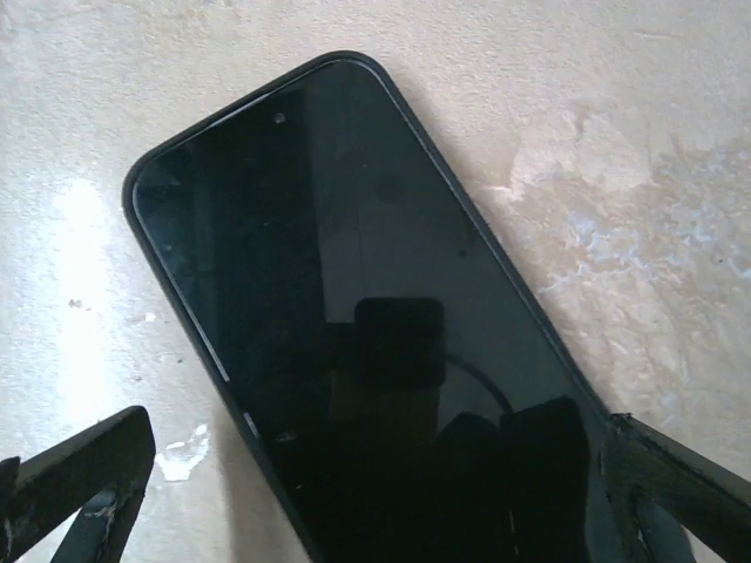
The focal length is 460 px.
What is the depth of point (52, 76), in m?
0.129
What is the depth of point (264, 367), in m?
0.108
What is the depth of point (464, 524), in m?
0.105
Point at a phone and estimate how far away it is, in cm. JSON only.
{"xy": [420, 421], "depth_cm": 10.7}
